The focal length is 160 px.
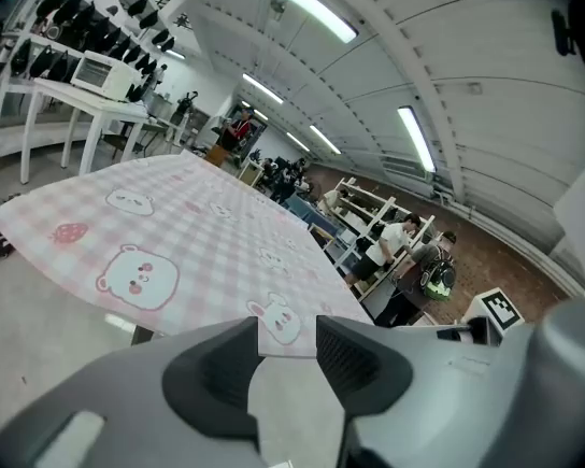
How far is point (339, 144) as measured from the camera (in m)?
4.62

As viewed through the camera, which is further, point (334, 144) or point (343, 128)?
point (334, 144)

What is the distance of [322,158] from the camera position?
208.97 inches

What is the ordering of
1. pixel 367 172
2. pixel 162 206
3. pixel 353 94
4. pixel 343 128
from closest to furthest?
pixel 162 206
pixel 353 94
pixel 343 128
pixel 367 172

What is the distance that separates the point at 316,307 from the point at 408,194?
4.21 m

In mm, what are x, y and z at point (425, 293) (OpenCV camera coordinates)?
(1434, 621, 1419)

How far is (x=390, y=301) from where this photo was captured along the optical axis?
1.68 meters

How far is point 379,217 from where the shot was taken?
3.12m

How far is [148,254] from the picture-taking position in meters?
0.15

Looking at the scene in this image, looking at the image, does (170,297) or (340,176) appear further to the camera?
(340,176)

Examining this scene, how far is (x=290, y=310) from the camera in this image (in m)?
0.24

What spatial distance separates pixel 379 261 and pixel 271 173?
4.59 m

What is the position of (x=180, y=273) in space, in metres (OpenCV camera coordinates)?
(-0.130, 0.046, 0.162)

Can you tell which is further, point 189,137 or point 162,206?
point 189,137

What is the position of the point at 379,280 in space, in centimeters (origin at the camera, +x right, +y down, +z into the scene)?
(148.0, 77.8, 254.0)

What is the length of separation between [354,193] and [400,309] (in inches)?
130.66

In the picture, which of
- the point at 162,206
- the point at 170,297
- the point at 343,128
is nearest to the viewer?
the point at 170,297

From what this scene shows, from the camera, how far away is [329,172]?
514.7 centimetres

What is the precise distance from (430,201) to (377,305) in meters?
2.42

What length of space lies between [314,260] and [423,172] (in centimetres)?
326.7

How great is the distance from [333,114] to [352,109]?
70.2 centimetres

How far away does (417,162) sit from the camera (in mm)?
2466

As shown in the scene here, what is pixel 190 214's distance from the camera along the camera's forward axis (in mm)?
274
